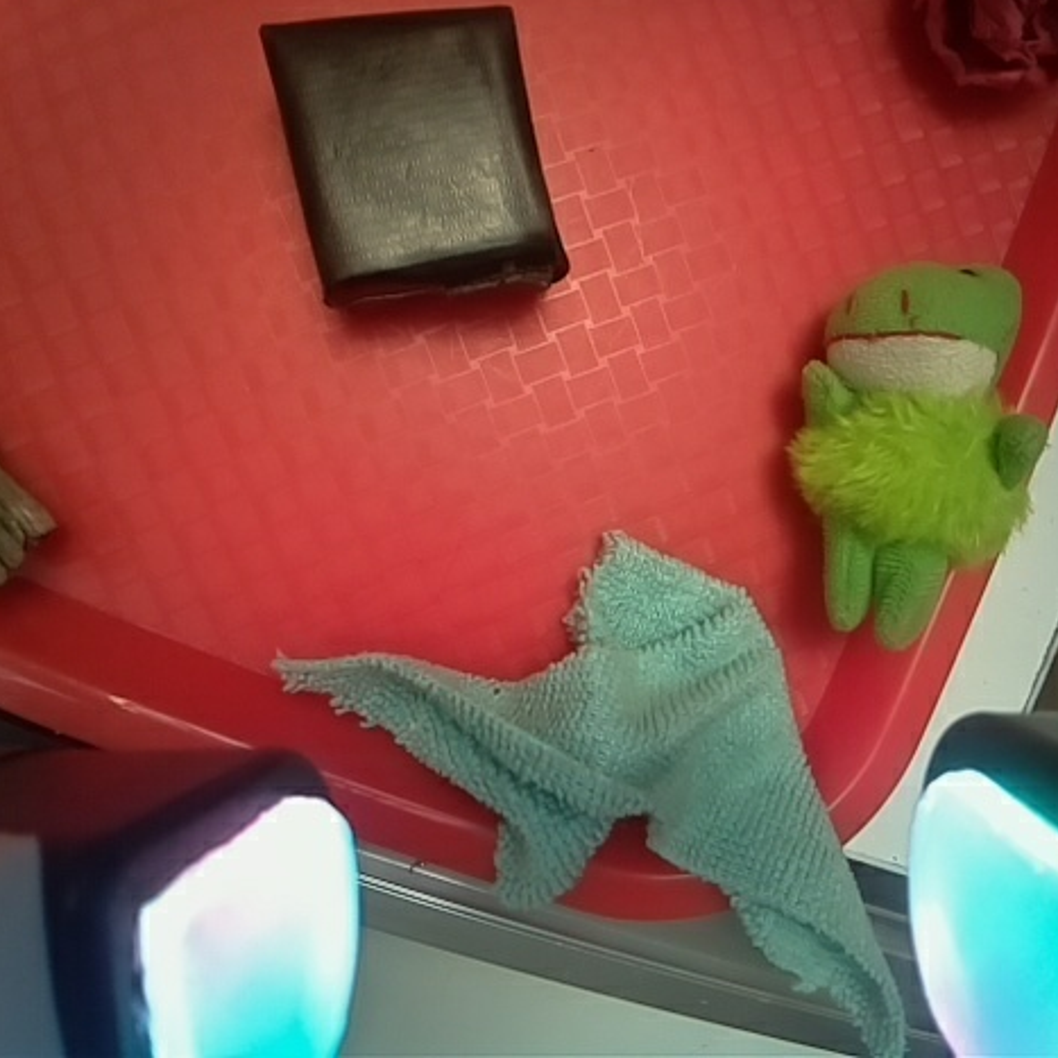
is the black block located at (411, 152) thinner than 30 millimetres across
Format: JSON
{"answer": false}

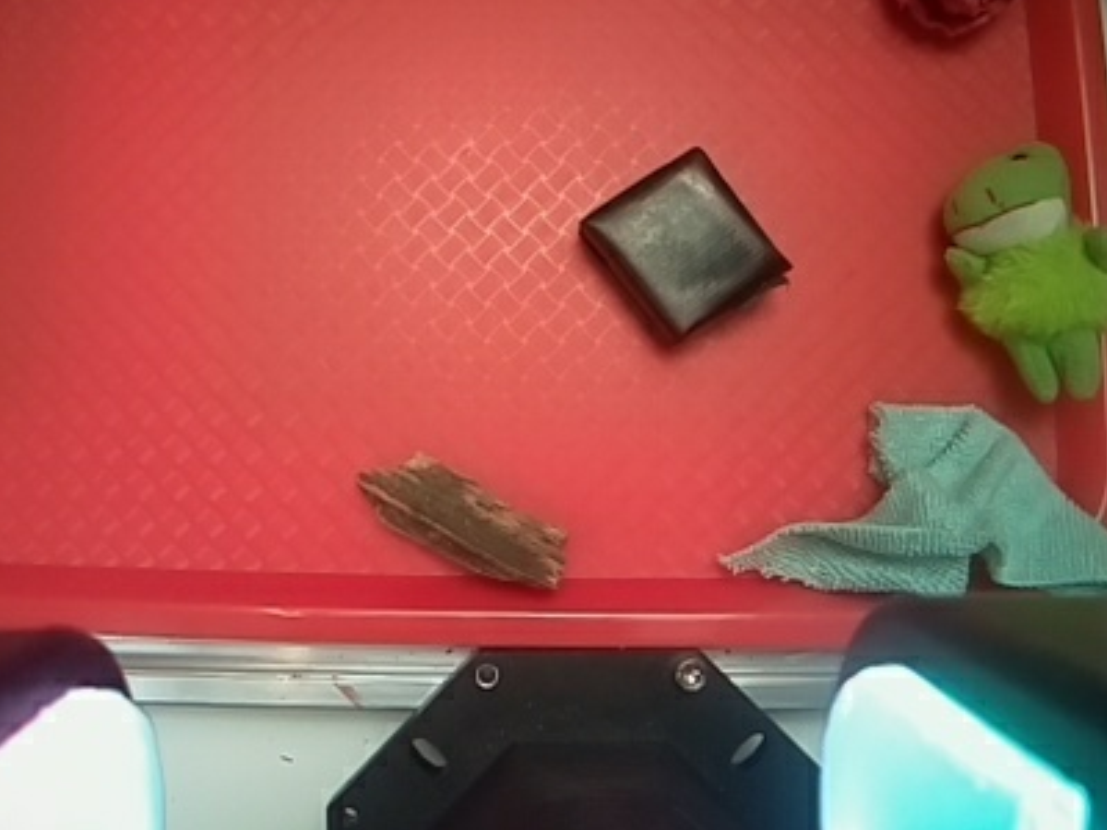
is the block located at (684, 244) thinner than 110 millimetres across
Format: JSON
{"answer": true}

